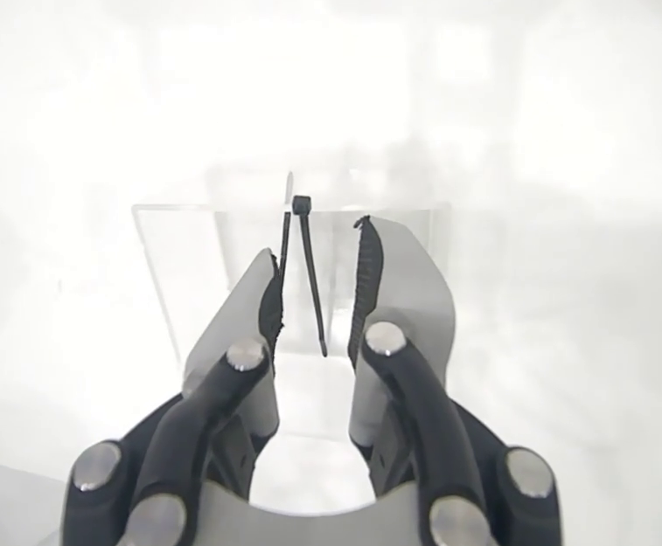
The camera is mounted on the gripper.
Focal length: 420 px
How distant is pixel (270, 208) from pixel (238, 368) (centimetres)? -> 9.2
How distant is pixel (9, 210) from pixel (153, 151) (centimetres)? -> 9.0
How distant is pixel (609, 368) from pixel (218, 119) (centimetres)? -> 17.7
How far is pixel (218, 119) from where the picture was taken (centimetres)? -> 14.0
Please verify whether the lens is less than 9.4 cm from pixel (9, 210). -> No.
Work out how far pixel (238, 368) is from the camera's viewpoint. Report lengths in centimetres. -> 7.2
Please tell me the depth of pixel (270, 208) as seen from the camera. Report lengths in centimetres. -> 15.4
